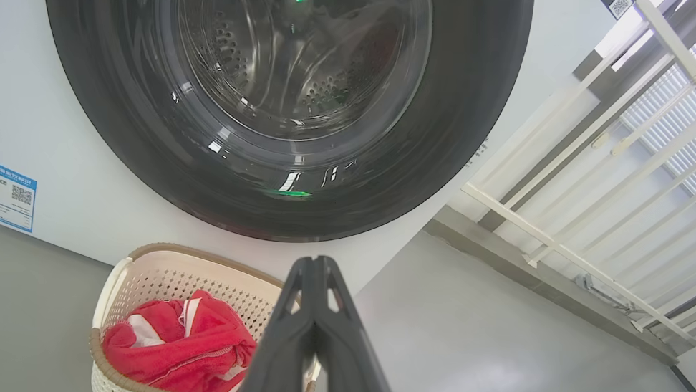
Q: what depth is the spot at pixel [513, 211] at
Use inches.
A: 68.5 in
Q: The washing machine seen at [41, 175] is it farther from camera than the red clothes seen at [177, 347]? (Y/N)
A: Y
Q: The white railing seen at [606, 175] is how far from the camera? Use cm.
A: 163.7 cm
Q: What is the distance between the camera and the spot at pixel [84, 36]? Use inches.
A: 12.6 in
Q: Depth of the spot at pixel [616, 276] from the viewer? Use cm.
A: 201.4 cm
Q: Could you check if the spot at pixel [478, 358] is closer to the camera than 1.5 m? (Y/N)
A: Y
